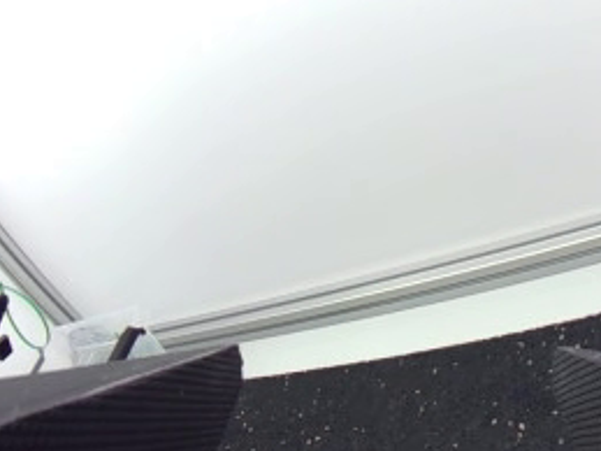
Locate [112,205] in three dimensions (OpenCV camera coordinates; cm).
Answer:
(-27.7, -2.8, 73.9)

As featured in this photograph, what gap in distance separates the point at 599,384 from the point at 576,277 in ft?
1.695

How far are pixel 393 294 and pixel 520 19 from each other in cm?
35.5

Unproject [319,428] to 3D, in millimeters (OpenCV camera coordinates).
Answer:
(14, 224, 556)

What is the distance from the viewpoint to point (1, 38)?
0.600 metres

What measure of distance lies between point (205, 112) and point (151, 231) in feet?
0.766

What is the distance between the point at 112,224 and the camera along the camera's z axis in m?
0.765

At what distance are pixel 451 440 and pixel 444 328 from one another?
0.156 metres

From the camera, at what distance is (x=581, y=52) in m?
0.431

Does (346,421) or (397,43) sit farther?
(346,421)

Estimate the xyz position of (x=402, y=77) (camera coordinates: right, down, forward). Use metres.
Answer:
(0.099, -0.148, 0.505)

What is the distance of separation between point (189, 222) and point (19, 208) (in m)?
0.347

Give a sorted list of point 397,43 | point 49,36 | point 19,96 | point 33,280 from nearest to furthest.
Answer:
point 397,43 < point 49,36 < point 19,96 < point 33,280

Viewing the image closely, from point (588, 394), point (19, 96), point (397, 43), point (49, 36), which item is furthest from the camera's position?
point (19, 96)

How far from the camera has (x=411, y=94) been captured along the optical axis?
0.512 meters

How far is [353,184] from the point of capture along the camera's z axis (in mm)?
605

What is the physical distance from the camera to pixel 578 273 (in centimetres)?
52.7

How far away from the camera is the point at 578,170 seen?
1.675ft

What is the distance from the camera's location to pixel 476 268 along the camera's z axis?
0.577 m

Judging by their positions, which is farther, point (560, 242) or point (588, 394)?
point (560, 242)

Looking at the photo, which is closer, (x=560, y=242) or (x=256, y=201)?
(x=560, y=242)

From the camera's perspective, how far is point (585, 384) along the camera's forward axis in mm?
81

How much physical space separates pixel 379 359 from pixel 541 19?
402 mm
